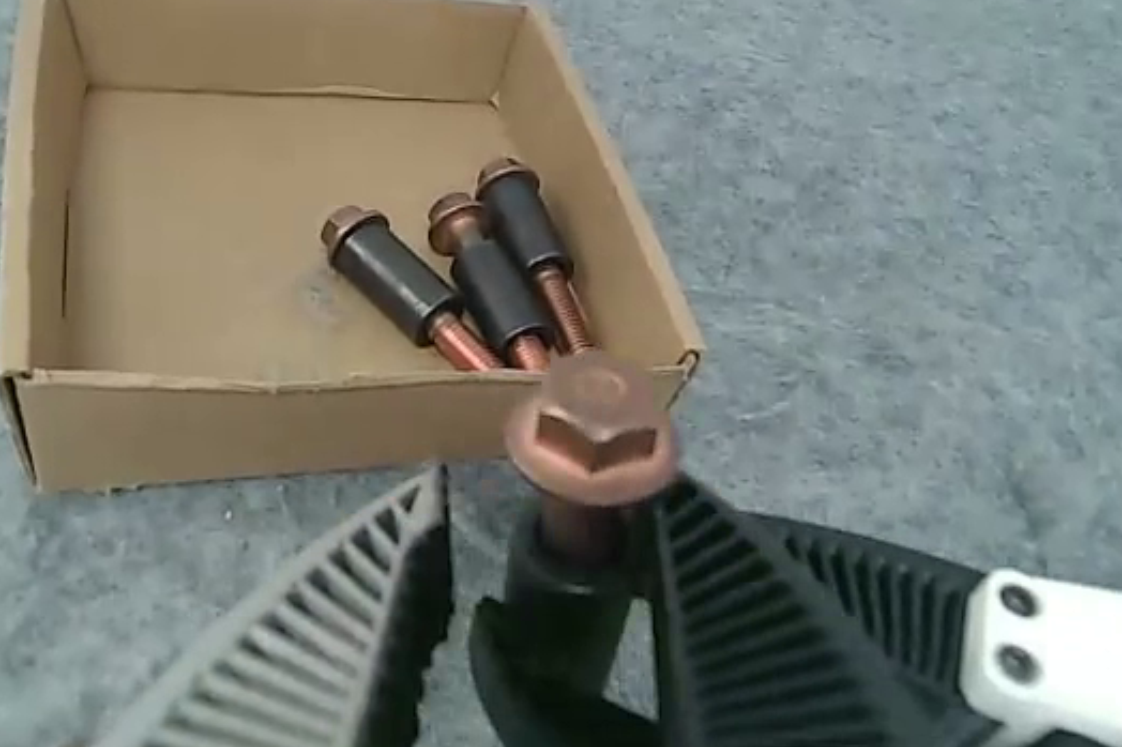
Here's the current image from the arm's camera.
Operator: Would you say the copper-coloured hex-head metal bolt at 589,439 or the cardboard box at 193,118 is farther from the camera?
Robot: The cardboard box.
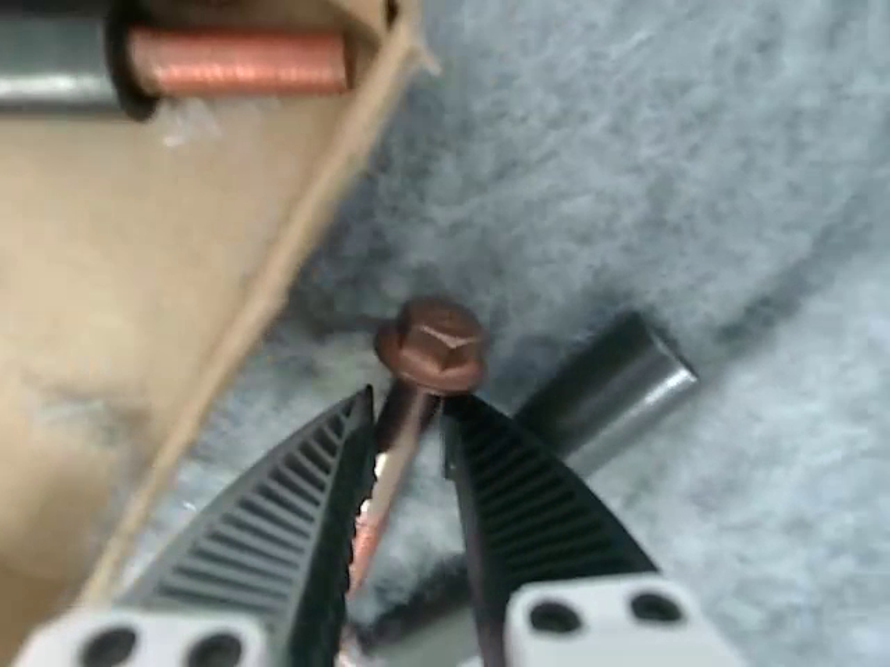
Operator: Would you say the cardboard box at 156,239 or the copper bolt at 181,63 is farther from the camera?
Robot: The cardboard box.
